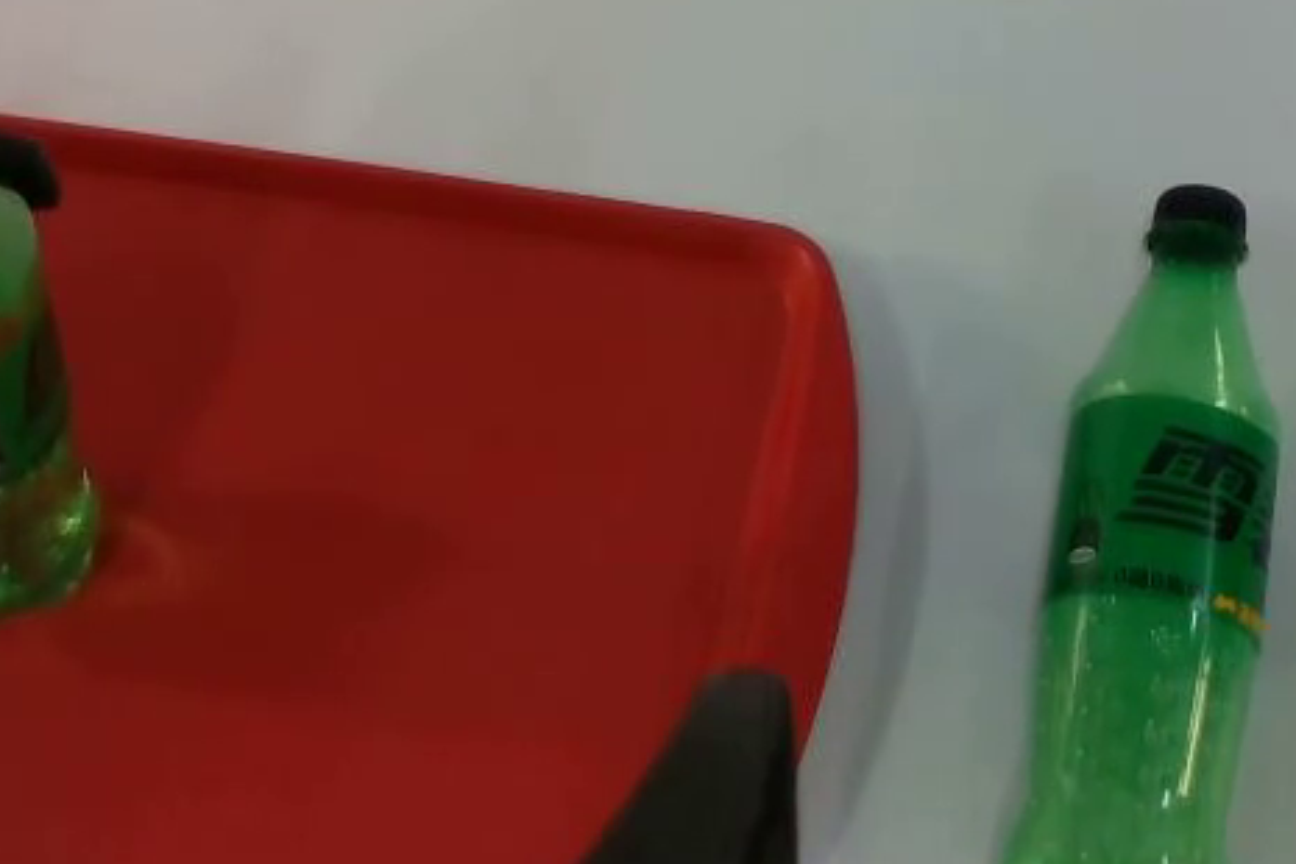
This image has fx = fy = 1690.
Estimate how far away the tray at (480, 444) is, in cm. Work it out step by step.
Physical span ~ 23.0 cm
Edge pixels: (104, 528), (854, 528)
Span in the image = 854 - 104 = 750 px
Depth = focal length * physical span / span in the image = 1690 * 23.0 / 750 = 51.8 cm
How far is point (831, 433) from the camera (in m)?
0.52
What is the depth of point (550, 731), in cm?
49.2
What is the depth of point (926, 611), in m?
0.51
